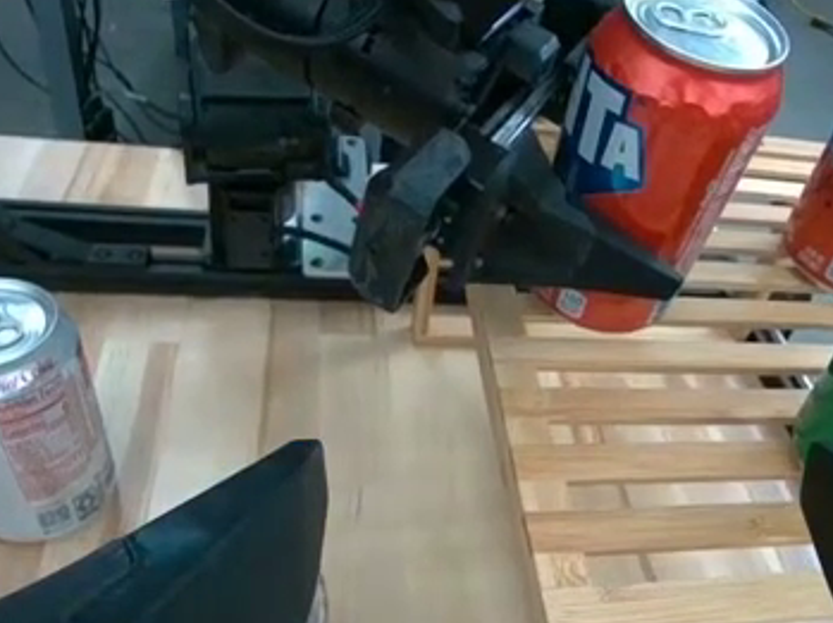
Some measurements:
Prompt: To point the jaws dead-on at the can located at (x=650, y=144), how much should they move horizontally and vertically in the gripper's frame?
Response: Aligning the claw with the can located at (x=650, y=144) in the gripper's frame takes 3.2 cm right and 3.0 cm up.

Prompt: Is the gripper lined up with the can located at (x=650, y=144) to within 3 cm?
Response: no

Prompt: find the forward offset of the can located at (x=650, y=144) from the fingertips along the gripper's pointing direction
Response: Depth-wise, along the approach, the can located at (x=650, y=144) lies in front of the fingers by 15.2 cm.

